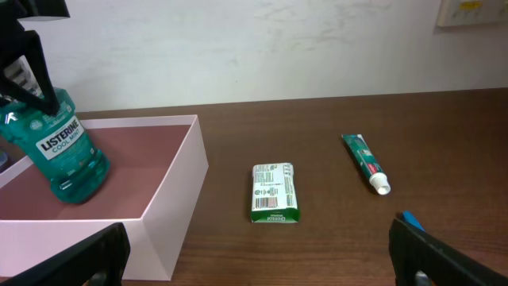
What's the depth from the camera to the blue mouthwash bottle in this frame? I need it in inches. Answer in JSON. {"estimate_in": 11}
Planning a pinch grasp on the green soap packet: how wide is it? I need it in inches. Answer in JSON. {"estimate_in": 2}
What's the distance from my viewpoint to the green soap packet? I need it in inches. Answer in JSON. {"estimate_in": 11}
